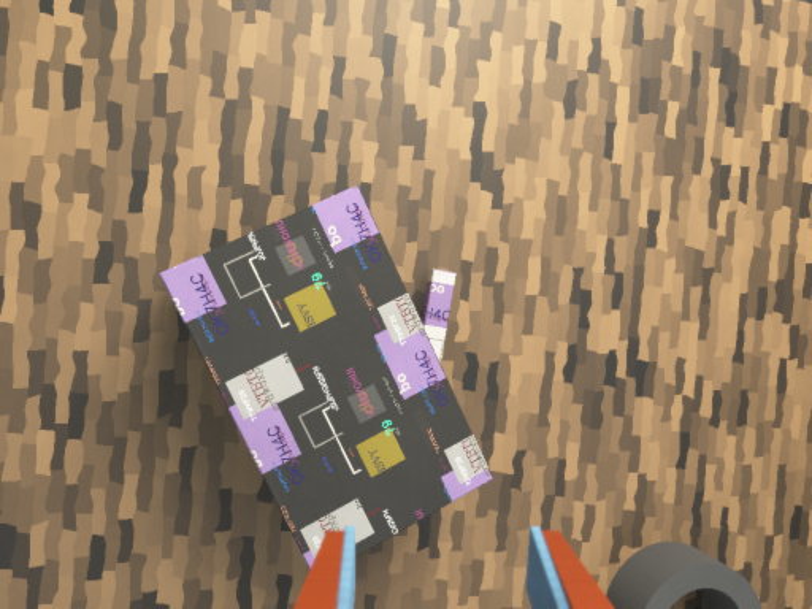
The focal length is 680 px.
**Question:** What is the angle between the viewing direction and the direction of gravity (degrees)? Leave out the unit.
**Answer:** 14

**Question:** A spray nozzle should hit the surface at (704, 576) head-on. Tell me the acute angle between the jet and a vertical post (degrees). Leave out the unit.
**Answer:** 0

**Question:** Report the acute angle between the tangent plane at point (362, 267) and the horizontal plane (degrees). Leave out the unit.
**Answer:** 0

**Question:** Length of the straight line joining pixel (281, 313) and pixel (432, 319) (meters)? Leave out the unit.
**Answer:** 0.14

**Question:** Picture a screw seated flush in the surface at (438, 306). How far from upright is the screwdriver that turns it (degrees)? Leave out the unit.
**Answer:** 0

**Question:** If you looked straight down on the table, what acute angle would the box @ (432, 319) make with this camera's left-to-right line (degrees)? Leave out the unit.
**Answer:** 80

